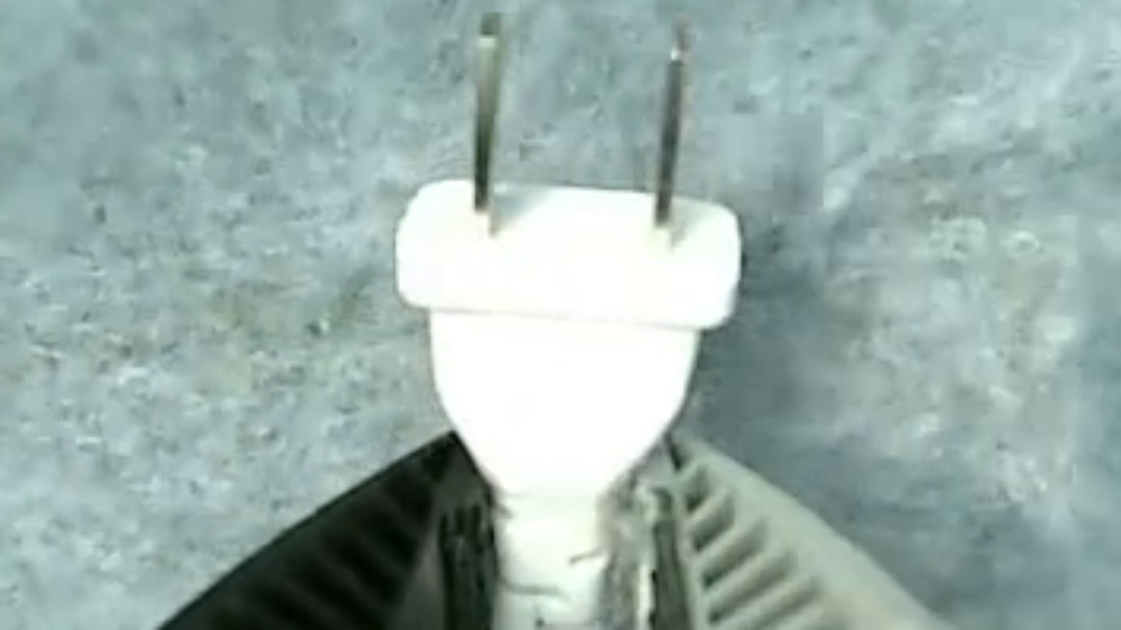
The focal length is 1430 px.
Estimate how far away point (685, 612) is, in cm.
10.2
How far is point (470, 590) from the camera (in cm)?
12.0
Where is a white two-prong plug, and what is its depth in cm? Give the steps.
Pixel: (574, 299)
Edges: (398, 266), (688, 384)
Apparent size = √((688 − 398)² + (384 − 266)²) = 313 px
True size ≈ 2.4 cm
Depth = focal length × true size ÷ apparent size = 1430 × 2.4 ÷ 313 = 11.0 cm
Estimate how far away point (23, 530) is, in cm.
14.6
